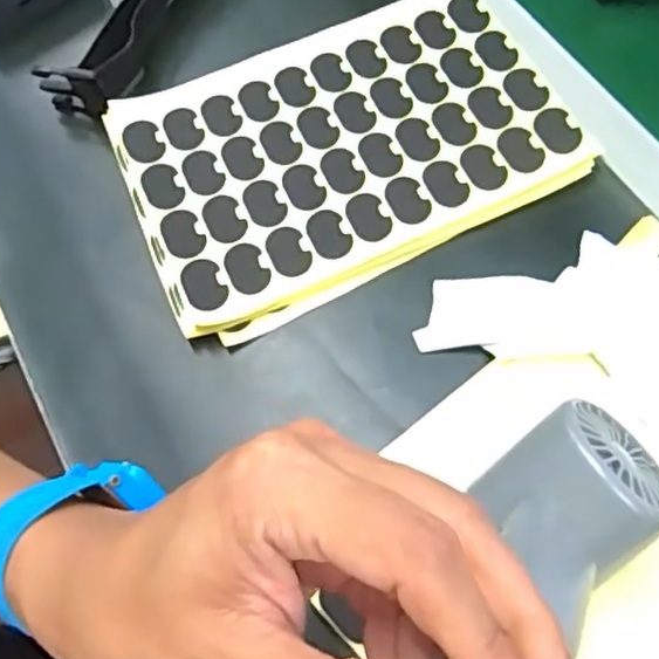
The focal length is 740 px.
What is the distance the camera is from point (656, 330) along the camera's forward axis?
327mm

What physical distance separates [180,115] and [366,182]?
0.115m

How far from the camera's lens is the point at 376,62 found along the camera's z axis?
415 millimetres

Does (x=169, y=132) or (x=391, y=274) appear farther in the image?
(x=169, y=132)

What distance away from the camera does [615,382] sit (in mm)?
321

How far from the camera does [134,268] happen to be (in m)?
0.388

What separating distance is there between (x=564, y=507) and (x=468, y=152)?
0.205m

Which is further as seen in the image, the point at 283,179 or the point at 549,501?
the point at 283,179

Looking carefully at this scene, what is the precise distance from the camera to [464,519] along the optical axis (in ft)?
0.565

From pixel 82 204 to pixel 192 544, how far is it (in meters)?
0.289

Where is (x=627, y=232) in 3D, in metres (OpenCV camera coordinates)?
(0.146, -0.048, 0.351)

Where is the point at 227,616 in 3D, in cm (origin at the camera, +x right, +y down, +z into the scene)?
(-2.2, 6.2, 16.8)

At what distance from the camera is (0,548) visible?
8.81 inches

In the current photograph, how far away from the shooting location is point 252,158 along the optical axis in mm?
400

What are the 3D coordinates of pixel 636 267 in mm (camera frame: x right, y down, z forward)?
(145, -29, 340)

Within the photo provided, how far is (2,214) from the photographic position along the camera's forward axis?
412mm

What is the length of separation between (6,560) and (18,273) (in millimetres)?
211

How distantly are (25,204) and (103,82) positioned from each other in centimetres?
7.9

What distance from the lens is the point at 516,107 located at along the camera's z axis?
388 millimetres

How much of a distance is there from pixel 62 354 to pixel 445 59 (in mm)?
256

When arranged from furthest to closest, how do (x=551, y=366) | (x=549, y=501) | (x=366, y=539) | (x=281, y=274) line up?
(x=281, y=274)
(x=551, y=366)
(x=549, y=501)
(x=366, y=539)

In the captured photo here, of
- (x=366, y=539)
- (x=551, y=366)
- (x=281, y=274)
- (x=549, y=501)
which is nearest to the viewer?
(x=366, y=539)

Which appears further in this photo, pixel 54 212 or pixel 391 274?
pixel 54 212
